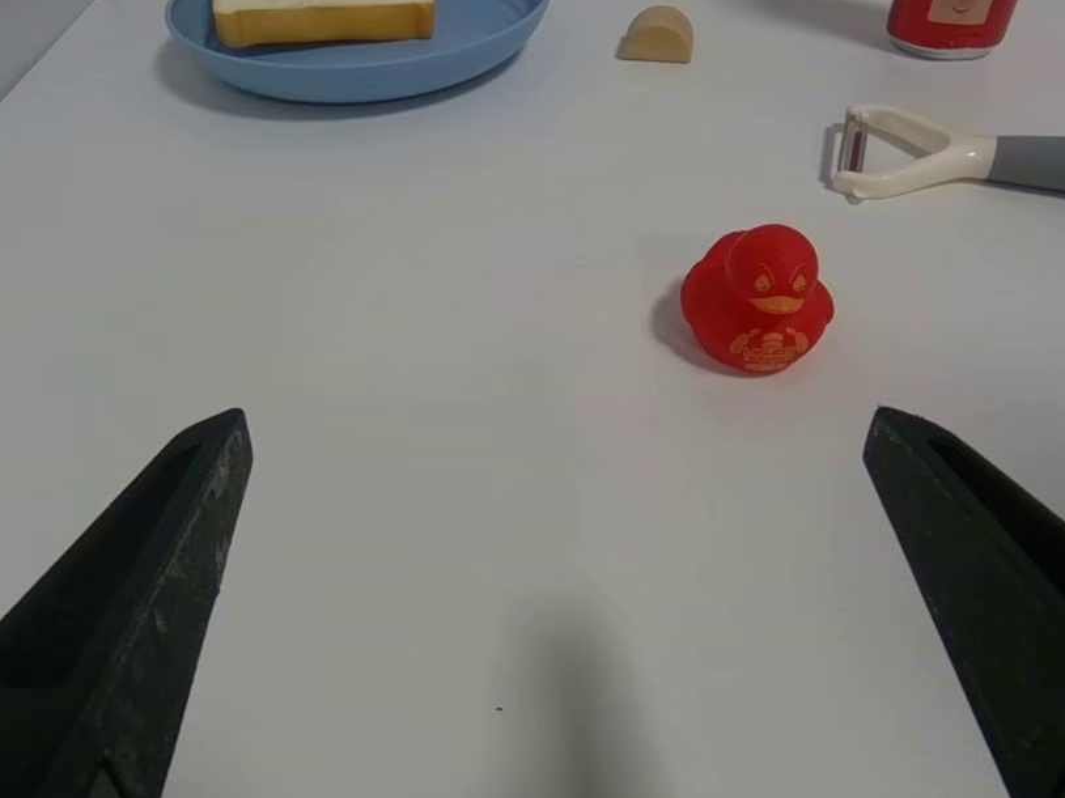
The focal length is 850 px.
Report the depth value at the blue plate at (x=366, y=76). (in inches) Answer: ~15.0 in
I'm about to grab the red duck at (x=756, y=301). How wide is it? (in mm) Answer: ~40 mm
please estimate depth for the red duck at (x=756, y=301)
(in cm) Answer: ~23.8 cm
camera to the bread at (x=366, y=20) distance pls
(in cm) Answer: ~43.8 cm
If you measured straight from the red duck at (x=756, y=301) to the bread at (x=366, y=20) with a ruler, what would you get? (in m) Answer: ~0.304 m
